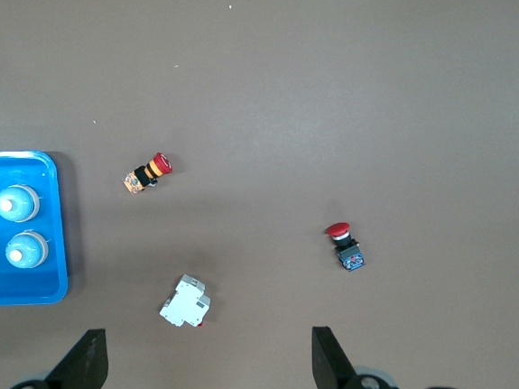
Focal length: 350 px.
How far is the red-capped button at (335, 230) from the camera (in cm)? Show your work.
Real span ≈ 3.7 cm
Opposite edges: (328, 234), (348, 224)
Span in pixels = √((348 − 328)² + (234 − 224)²) = 22 px
Distance = focal length × real span ÷ span in pixels = 350 × 3.7 ÷ 22 = 58.9 cm
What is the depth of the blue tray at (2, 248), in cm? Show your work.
Real span ≈ 26.5 cm
Opposite edges: (0, 152), (4, 304)
Span in pixels = √((4 − 0)² + (304 − 152)²) = 152 px
Distance = focal length × real span ÷ span in pixels = 350 × 26.5 ÷ 152 = 61.0 cm
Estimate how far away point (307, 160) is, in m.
0.591
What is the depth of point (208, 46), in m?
0.569
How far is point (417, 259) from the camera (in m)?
0.611
